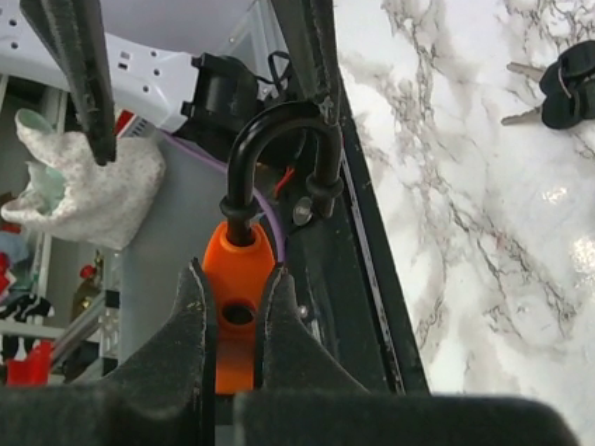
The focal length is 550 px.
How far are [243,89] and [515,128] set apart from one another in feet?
0.807

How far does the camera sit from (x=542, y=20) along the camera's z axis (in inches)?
15.95

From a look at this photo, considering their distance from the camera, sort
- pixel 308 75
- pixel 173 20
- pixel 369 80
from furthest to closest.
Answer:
pixel 173 20
pixel 369 80
pixel 308 75

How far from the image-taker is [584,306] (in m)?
0.336

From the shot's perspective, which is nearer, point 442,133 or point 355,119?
point 442,133

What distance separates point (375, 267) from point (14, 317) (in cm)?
182.1

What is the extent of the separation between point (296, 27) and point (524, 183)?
297 mm

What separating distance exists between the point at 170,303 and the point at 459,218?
46.0cm

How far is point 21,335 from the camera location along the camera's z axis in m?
1.834

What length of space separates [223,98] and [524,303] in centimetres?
30.7

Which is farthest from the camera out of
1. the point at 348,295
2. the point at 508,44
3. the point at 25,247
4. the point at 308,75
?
the point at 25,247

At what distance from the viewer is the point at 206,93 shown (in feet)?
1.646

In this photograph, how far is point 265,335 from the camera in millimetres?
96

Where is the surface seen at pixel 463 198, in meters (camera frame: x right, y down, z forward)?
(0.125, -0.019, 0.422)

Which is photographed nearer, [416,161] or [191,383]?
[191,383]

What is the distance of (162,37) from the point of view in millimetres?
803

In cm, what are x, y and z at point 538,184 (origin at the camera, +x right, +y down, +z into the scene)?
(16.2, -2.6, 37.8)

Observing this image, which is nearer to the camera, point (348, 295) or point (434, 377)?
point (434, 377)

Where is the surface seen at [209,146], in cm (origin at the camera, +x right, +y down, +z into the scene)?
(-8.4, -7.3, 52.2)

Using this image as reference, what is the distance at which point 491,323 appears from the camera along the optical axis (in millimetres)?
381

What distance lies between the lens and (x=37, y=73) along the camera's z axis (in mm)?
442

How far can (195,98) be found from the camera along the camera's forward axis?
49.8 cm

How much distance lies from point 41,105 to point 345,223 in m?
2.432
